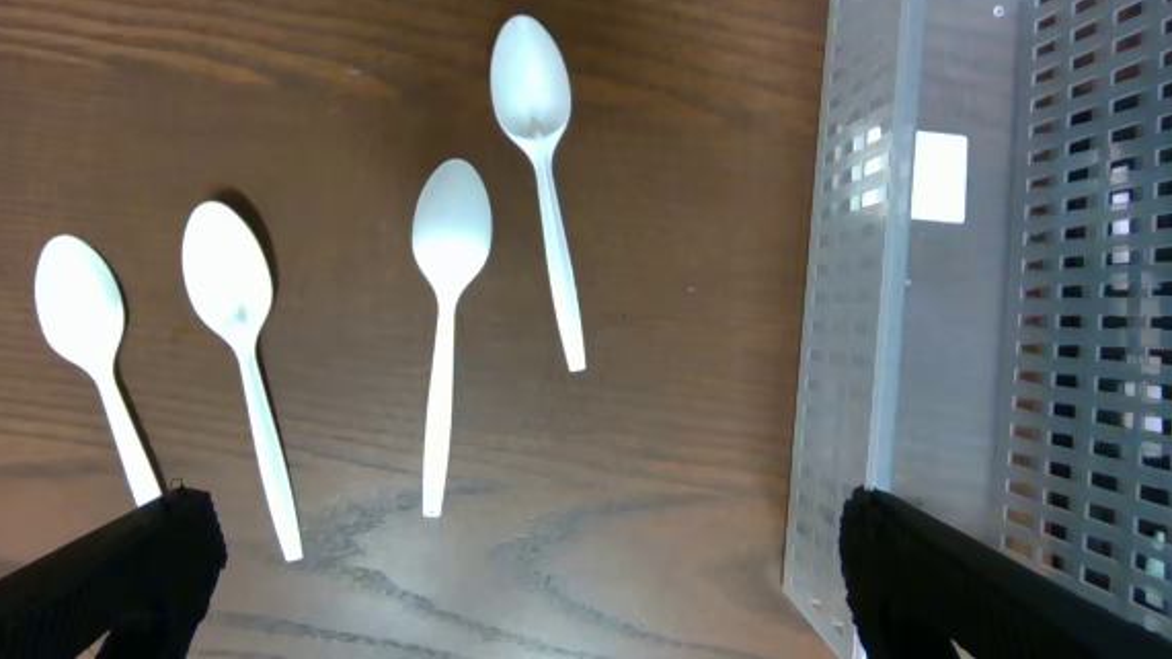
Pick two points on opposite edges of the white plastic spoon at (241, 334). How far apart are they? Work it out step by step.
Physical span ~ 17.0 cm
Opposite edges: (208, 202), (297, 558)
Span in the image = sqrt((297 - 208)**2 + (558 - 202)**2) = 367 px
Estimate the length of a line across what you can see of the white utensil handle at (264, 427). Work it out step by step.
Physical span ~ 9.9 cm
Opposite edges: (249, 351), (292, 558)
Span in the image = sqrt((292 - 249)**2 + (558 - 351)**2) = 211 px
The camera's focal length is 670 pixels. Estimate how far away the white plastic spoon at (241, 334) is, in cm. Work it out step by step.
Distance from the camera = focal length * physical span / span in the image = 670 * 17.0 / 367 = 31.0 cm
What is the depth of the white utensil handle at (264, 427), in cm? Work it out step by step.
Distance from the camera = focal length * physical span / span in the image = 670 * 9.9 / 211 = 31.4 cm
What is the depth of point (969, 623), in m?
0.069
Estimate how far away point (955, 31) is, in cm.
33.8
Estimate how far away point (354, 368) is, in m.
0.315
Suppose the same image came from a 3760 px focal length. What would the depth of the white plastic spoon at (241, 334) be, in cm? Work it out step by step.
Distance from the camera = focal length * physical span / span in the image = 3760 * 17.0 / 367 = 174.2 cm
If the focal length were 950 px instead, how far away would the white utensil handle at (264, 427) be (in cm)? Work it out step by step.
Distance from the camera = focal length * physical span / span in the image = 950 * 9.9 / 211 = 44.6 cm
